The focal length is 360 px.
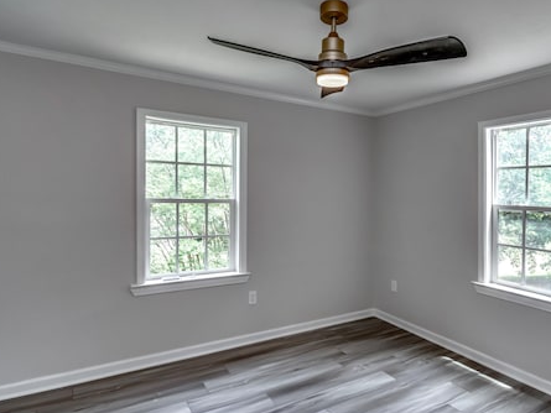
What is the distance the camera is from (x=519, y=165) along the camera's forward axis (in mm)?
2786

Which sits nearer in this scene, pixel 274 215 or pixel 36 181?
pixel 36 181

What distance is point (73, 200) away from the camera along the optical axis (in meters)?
2.90

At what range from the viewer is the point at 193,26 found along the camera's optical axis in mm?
2246

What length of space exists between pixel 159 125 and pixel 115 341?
5.86 feet

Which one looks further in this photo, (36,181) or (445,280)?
(445,280)

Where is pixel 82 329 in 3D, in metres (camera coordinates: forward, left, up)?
(2.95, 1.43, -0.93)

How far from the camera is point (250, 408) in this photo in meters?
2.50

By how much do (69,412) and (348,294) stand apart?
2708mm

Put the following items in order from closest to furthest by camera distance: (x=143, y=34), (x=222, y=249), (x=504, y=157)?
(x=143, y=34) → (x=504, y=157) → (x=222, y=249)

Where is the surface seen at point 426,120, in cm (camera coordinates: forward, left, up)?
(354, -154, 87)

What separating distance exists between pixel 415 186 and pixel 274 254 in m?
1.63

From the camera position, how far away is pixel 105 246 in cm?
300

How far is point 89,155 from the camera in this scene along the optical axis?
294 centimetres

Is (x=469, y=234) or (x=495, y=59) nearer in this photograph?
(x=495, y=59)

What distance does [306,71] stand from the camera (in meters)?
2.87

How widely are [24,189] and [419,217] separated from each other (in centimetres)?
336

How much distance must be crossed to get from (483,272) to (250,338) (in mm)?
2233

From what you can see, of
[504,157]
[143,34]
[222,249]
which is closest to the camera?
[143,34]

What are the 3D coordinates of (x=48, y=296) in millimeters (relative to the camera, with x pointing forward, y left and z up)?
(2852, 1611, -647)

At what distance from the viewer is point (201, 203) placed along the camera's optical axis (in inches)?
133

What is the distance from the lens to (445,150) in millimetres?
3356

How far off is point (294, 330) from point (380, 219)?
5.20 ft
